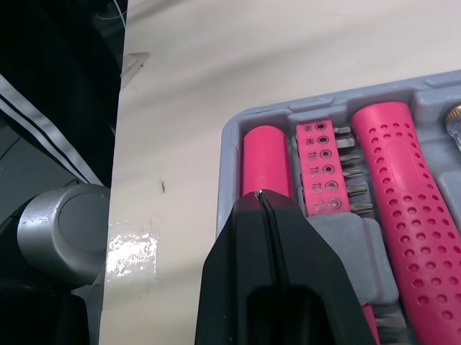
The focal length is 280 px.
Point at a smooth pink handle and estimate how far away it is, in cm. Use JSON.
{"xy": [266, 162], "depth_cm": 12.5}
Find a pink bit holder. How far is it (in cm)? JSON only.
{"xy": [324, 169], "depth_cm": 12.1}
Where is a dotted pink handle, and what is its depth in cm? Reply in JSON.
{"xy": [396, 172], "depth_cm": 10.9}
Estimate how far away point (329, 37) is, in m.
0.186
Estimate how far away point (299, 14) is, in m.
0.206
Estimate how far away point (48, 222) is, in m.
0.243
